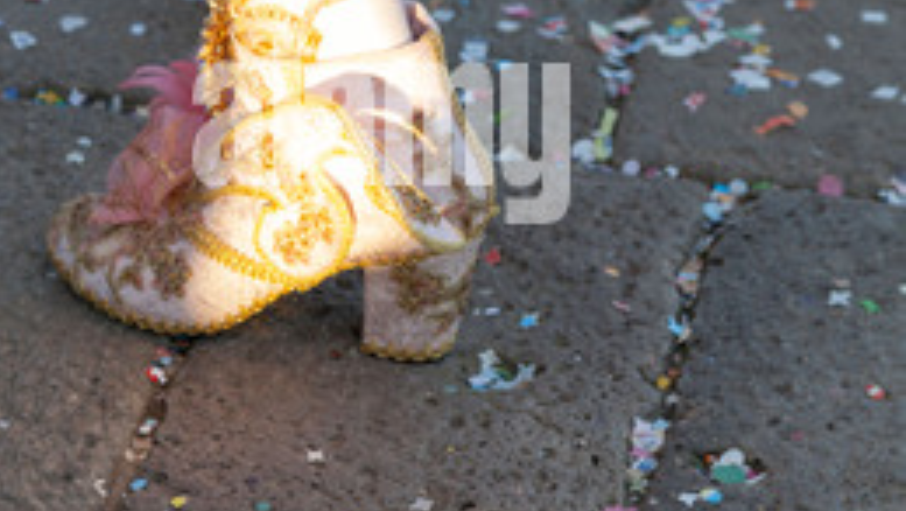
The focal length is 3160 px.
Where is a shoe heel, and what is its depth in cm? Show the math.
Position in the image: (418, 306)
Edges: (365, 351), (477, 246)
Apparent size = sqrt((477 - 365)**2 + (351 - 246)**2) = 154 px
Actual size ~ 7.4 cm
Depth = focal length * actual size / apparent size = 3160 * 7.4 / 154 = 151.8 cm
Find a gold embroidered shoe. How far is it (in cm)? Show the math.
Position in the image: (292, 190)
Edges: (50, 232), (487, 159)
Apparent size = sqrt((487 - 50)**2 + (232 - 159)**2) = 443 px
Actual size ~ 20.9 cm
Depth = focal length * actual size / apparent size = 3160 * 20.9 / 443 = 149.1 cm
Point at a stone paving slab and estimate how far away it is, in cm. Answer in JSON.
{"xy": [418, 460], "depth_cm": 149.5}
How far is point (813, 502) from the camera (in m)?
1.48
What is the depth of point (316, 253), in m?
1.49
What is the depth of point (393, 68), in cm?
146.2
